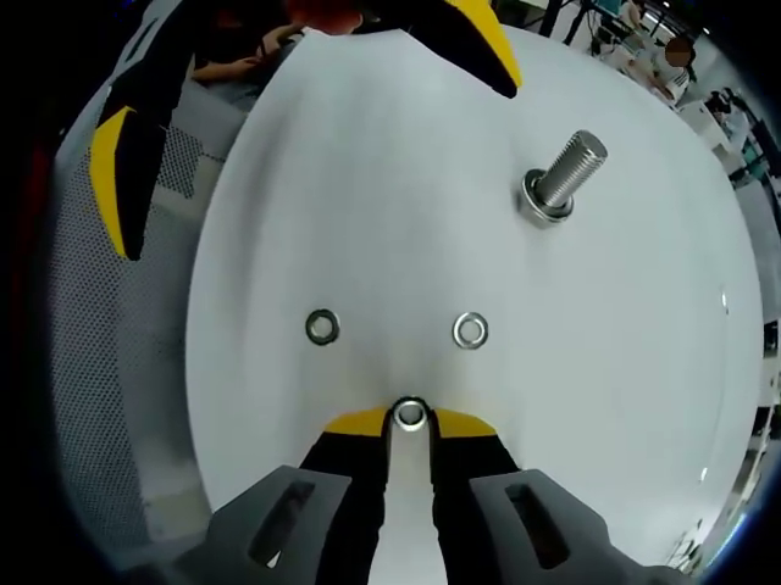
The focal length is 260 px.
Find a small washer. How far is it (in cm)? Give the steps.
Location: (470, 317)
Edges: (470, 312), (470, 349)
Span in pixels = 349 - 312 = 37 px
Actual span ≈ 1.9 cm
Distance = focal length * actual span / span in pixels = 260 * 1.9 / 37 = 13.4 cm
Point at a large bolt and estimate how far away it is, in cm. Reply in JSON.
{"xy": [549, 189], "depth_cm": 11.7}
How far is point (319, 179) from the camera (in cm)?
15.2
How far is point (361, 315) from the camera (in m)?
0.135
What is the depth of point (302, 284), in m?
0.139
